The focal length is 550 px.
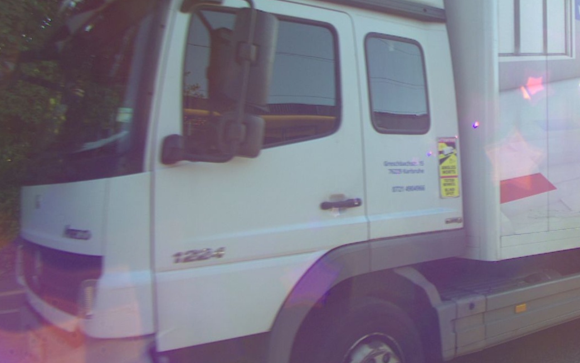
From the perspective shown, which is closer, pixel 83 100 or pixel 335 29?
pixel 335 29

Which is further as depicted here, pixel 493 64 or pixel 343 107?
pixel 493 64

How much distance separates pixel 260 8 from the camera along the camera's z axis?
2567mm

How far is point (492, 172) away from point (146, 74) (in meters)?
2.18

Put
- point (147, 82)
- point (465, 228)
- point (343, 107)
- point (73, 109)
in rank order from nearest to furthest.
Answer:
1. point (147, 82)
2. point (343, 107)
3. point (465, 228)
4. point (73, 109)

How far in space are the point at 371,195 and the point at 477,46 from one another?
4.27 ft

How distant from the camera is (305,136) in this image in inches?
111

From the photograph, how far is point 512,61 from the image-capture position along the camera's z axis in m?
3.52

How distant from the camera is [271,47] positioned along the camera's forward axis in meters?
2.54

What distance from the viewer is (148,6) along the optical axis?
2645 mm

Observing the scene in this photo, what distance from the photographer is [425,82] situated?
326 centimetres

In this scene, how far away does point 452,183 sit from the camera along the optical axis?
3.41m

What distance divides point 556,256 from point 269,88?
3890 millimetres

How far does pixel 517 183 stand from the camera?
3.54 m

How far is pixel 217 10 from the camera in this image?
104 inches

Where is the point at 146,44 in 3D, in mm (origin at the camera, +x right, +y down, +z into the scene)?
(-617, -580, 2556)

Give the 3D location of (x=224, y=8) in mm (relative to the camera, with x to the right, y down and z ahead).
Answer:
(-297, -779, 2658)

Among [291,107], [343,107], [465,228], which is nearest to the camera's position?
[291,107]

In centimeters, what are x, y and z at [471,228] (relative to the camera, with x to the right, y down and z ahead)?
(121, 31, 357)

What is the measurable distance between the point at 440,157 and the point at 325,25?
1.09m

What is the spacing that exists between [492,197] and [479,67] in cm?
84

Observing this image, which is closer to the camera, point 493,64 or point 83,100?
point 493,64

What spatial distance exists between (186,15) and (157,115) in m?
0.50
